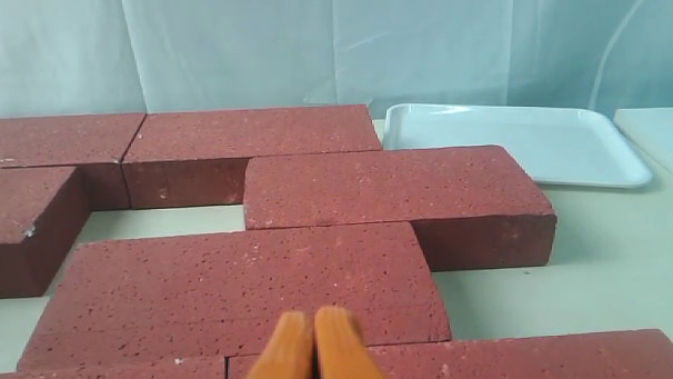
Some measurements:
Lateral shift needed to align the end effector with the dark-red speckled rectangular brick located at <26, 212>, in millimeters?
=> left 222
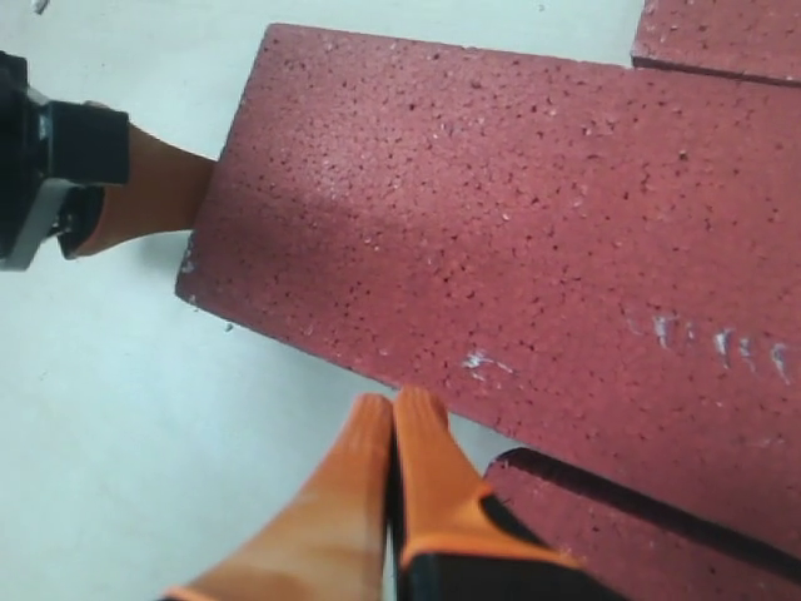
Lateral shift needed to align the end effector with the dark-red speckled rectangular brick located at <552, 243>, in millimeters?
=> right 47
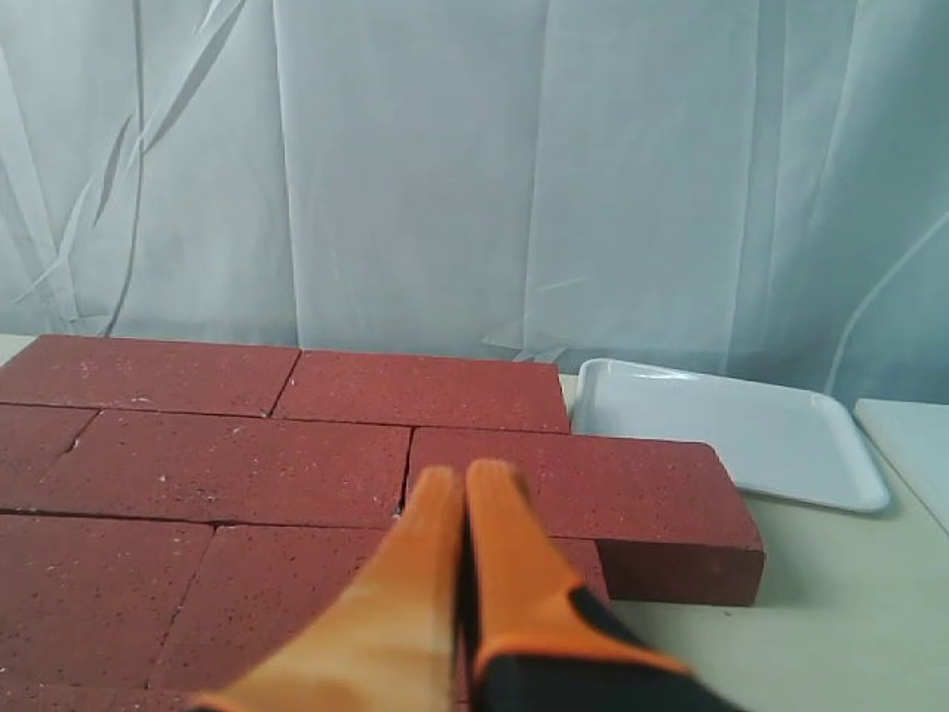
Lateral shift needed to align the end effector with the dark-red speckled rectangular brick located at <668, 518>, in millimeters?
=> right 135
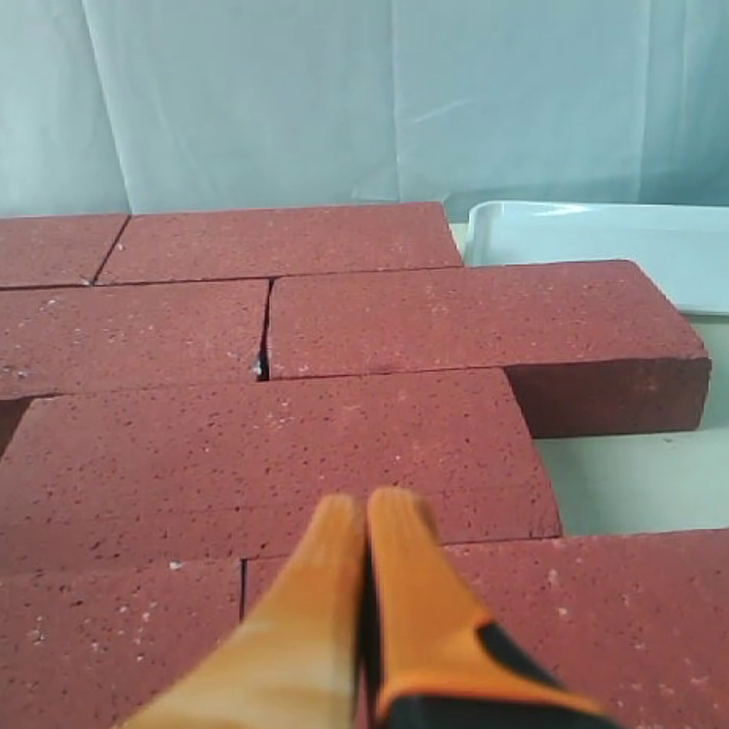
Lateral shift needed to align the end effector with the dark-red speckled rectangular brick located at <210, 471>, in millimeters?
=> left 68
